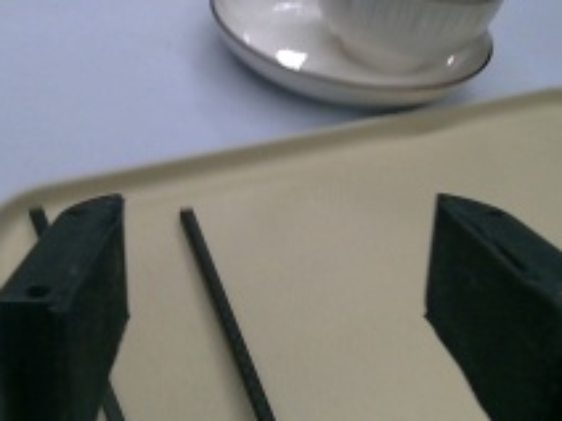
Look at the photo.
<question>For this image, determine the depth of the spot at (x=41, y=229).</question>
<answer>Judging by eye, the spot at (x=41, y=229) is 9.1 inches from the camera.</answer>
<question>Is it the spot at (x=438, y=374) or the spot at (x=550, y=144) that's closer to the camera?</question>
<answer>Comparing how far the spot at (x=438, y=374) and the spot at (x=550, y=144) are from the camera, the nearer is the spot at (x=438, y=374).</answer>
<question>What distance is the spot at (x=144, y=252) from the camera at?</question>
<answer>Measured from the camera, the spot at (x=144, y=252) is 9.3 inches away.</answer>
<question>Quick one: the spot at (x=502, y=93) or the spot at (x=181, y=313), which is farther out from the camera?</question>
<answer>Ranking the spot at (x=181, y=313) and the spot at (x=502, y=93) by depth, the farther comes out as the spot at (x=502, y=93).</answer>
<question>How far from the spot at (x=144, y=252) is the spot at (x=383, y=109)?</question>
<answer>As the crow flies, the spot at (x=383, y=109) to the spot at (x=144, y=252) is 7.1 inches.</answer>
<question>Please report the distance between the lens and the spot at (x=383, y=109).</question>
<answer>From where the picture was taken, the spot at (x=383, y=109) is about 13.8 inches away.</answer>
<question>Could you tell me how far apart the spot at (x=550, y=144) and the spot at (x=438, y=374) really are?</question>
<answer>The spot at (x=438, y=374) lies at a distance from the spot at (x=550, y=144) of about 7.4 inches.</answer>
